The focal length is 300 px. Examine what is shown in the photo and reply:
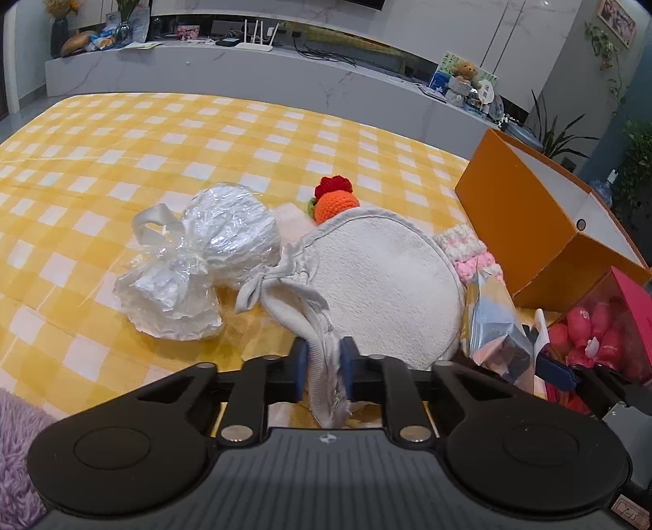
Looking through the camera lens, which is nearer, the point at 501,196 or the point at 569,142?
the point at 501,196

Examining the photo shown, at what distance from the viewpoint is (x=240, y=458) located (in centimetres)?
5.3

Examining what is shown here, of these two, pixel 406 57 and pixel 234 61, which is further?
pixel 406 57

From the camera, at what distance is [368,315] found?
0.591 feet

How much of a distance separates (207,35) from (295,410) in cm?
202.2

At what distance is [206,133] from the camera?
1.126ft

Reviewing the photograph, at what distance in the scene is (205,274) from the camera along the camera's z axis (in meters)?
0.168

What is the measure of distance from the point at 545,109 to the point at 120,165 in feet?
7.429

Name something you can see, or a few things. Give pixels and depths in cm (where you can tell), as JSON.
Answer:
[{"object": "open orange box", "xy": [542, 220], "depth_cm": 24.4}, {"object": "yellow checked tablecloth", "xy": [122, 155], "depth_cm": 28.0}, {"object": "clear plastic bag", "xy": [195, 261]}, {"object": "white round cloth pouch", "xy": [378, 281], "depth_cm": 19.6}]

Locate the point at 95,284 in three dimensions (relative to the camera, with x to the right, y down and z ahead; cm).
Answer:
(-17.3, 0.8, 17.8)

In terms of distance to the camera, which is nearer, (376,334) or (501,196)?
(376,334)

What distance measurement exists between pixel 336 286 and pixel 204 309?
8.1 cm

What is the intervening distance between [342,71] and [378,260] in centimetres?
148.8

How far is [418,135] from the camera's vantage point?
1.529 metres

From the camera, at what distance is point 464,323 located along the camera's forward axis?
18.5 centimetres

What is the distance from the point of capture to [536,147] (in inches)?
48.49

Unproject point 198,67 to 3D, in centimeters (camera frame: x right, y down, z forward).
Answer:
(-70.2, -112.2, 125.1)

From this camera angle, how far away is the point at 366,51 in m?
1.403
